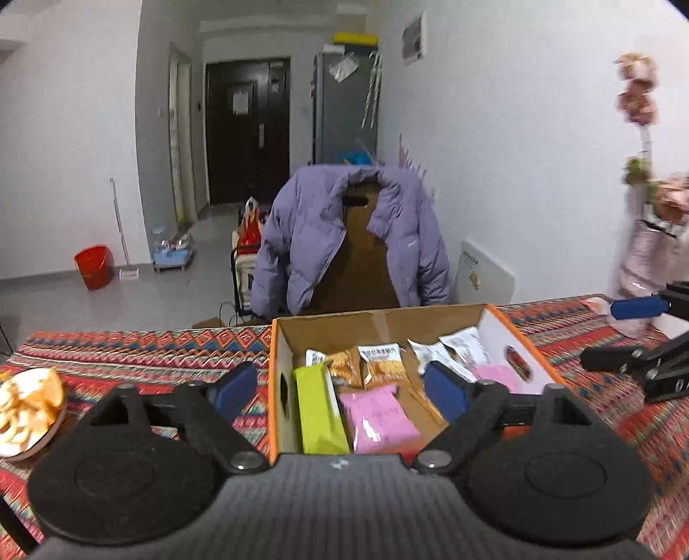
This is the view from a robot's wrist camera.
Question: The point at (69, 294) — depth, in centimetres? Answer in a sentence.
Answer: The point at (69, 294) is at a depth of 199.8 cm.

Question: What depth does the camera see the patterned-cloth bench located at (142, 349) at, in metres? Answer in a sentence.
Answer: Along the camera's viewing axis, the patterned-cloth bench located at (142, 349) is 0.445 m out.

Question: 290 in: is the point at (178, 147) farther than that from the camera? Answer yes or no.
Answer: No

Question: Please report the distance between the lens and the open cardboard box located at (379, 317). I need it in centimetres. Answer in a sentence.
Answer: The distance between the lens and the open cardboard box located at (379, 317) is 45.4 cm.

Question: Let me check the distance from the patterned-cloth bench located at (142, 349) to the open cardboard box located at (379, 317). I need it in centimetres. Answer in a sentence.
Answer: The direct distance between the patterned-cloth bench located at (142, 349) and the open cardboard box located at (379, 317) works out to 38.2 cm.

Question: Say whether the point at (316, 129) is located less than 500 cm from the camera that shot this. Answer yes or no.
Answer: Yes

